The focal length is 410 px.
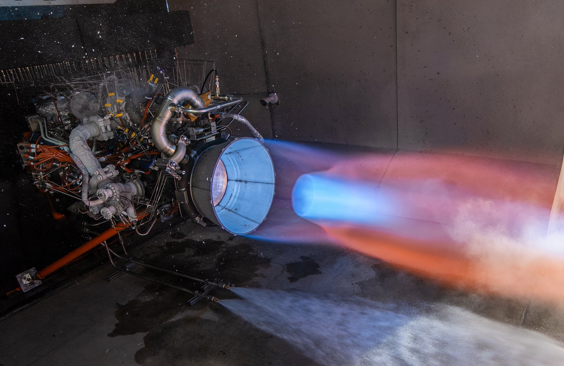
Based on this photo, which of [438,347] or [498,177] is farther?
[498,177]

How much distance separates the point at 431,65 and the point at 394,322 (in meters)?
3.47

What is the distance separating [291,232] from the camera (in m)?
6.06

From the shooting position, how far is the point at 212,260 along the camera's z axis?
541 cm

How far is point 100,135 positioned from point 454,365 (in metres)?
4.06

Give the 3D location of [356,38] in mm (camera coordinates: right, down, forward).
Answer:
(1059, -2065, 5971)

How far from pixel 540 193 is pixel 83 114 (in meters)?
5.47

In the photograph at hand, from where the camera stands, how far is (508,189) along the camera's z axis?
17.4ft

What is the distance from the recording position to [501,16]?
199 inches

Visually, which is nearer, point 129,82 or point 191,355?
point 191,355

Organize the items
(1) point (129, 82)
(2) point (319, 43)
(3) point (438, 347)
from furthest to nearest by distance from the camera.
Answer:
(2) point (319, 43)
(1) point (129, 82)
(3) point (438, 347)

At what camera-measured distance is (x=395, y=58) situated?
5850mm

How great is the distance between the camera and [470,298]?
14.1 ft

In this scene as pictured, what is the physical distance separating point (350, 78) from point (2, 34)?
4.38m

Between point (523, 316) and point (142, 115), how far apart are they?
4.65 metres

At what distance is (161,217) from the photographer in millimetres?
5153

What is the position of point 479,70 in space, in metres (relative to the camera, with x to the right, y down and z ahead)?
(2.52, -1.44, 5.40)

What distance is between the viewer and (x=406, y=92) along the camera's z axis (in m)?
5.95

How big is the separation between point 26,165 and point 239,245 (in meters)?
2.77

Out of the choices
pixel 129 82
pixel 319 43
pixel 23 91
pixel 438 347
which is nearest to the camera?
pixel 438 347

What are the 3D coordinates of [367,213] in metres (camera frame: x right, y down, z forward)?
(1.27, 0.46, 6.25)

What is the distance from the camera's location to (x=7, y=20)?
4.12 metres

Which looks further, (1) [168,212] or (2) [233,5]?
(2) [233,5]
